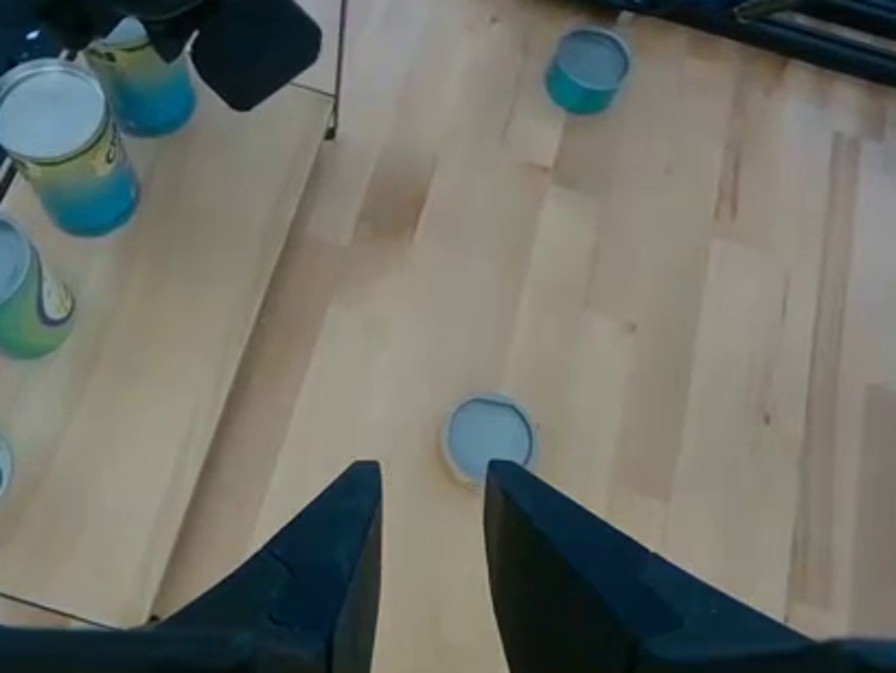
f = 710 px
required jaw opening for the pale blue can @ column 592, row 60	60 millimeters
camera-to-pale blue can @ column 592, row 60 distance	589 millimeters
